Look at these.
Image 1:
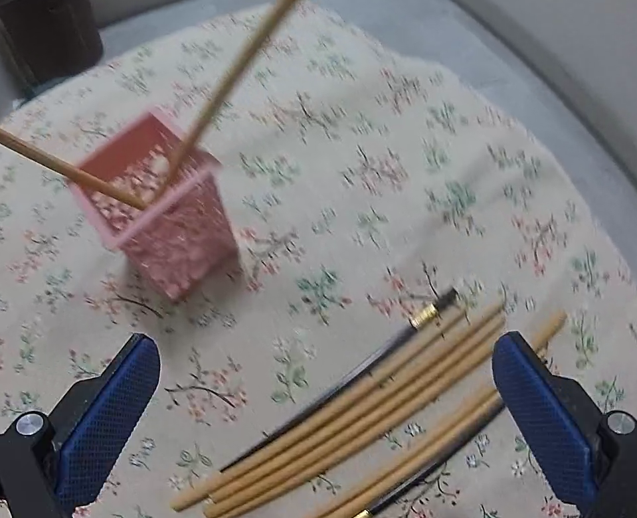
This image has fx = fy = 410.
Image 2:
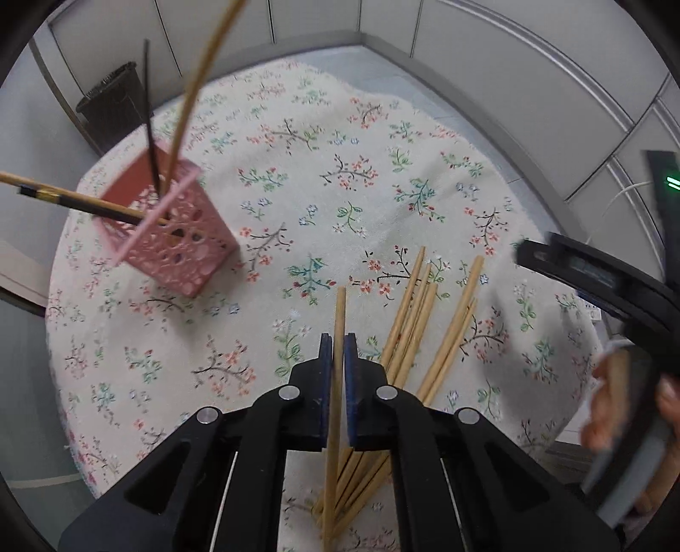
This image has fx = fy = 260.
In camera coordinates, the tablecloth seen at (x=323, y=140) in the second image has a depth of 26 centimetres.
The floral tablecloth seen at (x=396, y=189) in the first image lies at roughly 32 centimetres from the camera.
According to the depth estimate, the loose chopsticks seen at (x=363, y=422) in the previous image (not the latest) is 24 centimetres from the camera.
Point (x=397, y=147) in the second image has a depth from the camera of 26 centimetres.
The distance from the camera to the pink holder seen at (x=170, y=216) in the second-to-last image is 22 centimetres.
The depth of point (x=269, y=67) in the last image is 33 centimetres.
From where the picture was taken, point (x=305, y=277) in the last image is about 21 centimetres away.
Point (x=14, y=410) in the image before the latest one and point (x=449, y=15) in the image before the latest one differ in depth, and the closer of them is point (x=14, y=410) in the image before the latest one.
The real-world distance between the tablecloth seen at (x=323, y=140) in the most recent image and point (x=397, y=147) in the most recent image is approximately 8 centimetres.
